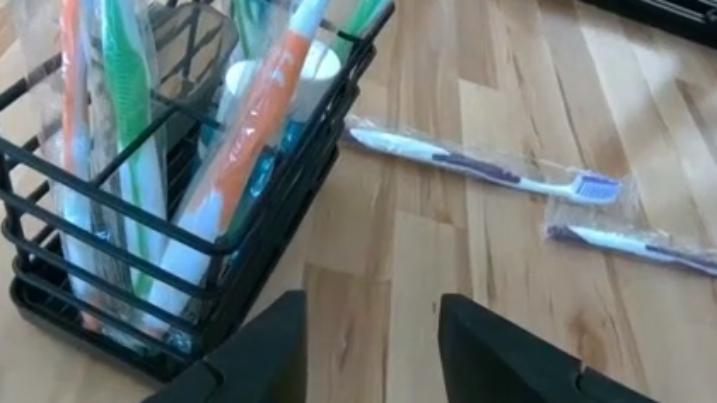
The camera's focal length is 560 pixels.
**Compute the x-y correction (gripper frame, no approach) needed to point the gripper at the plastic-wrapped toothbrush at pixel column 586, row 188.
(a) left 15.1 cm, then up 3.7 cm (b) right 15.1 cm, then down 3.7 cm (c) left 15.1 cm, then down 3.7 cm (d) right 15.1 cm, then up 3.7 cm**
b

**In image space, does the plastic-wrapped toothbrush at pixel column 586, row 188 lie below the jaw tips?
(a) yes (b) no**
b

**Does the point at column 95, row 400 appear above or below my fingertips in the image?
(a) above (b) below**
b

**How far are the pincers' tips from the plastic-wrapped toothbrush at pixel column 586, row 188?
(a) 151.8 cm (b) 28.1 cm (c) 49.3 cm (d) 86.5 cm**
b

